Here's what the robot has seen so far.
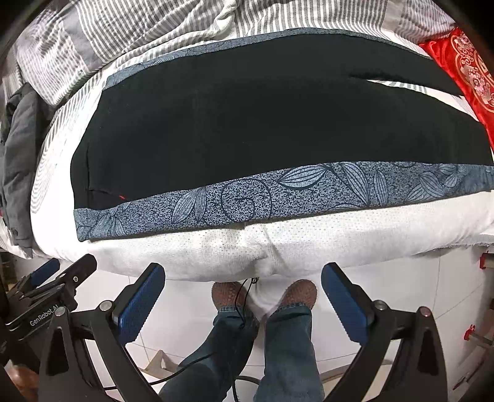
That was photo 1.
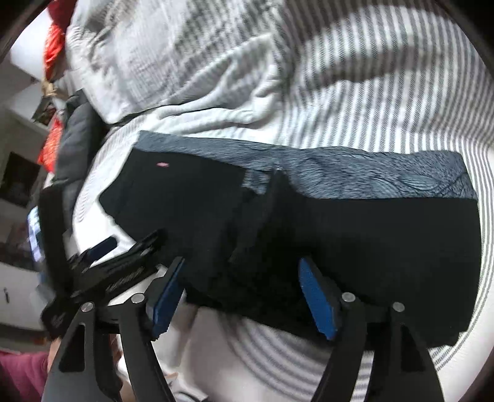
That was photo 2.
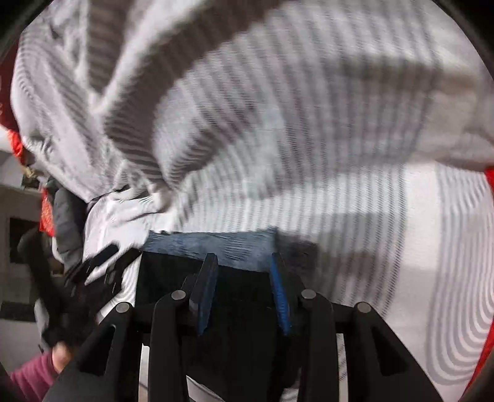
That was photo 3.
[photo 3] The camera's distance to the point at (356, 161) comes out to 0.16 m.
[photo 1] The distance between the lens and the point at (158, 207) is 0.21 m.
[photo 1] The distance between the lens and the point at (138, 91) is 0.23 m.
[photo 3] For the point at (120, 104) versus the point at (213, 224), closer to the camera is the point at (120, 104).
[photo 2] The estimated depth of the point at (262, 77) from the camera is 0.24 m.
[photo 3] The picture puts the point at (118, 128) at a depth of 0.19 m.
